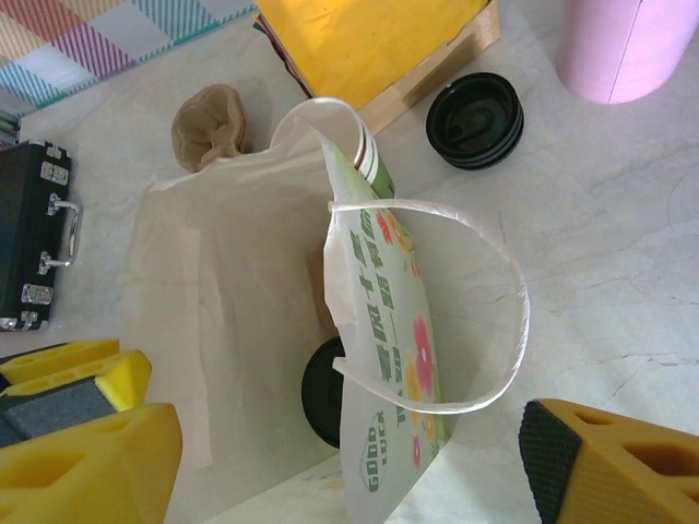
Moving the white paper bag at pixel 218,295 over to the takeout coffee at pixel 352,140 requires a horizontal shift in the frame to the right.
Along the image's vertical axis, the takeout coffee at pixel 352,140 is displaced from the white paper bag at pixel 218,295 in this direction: up.
